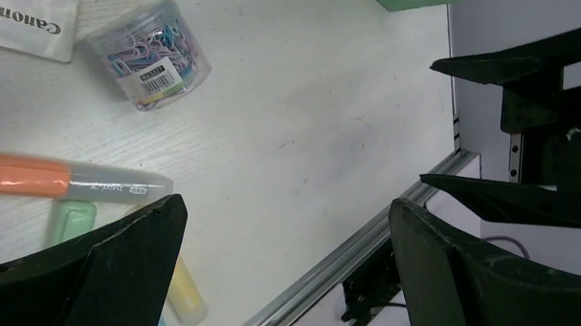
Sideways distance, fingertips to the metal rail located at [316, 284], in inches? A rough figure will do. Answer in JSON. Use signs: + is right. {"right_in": 1}
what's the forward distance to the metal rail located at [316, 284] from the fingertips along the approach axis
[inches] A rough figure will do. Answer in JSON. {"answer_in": 4}
